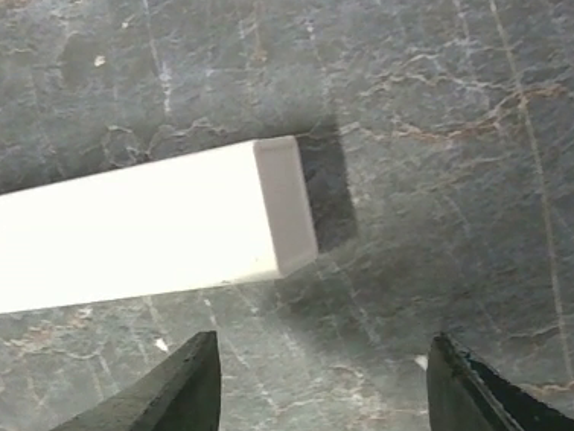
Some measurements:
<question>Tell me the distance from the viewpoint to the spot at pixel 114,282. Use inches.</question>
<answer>I'd estimate 6.0 in.</answer>
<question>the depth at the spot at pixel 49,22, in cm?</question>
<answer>17.7 cm from the camera.</answer>
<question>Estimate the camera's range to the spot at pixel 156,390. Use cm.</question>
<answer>About 10.6 cm.</answer>
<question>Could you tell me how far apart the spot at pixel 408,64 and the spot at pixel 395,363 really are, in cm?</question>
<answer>approx 6.8 cm</answer>
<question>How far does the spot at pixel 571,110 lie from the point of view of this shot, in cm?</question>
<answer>Roughly 13.0 cm from the viewpoint.</answer>
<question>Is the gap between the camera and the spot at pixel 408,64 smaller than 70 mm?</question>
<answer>No.</answer>
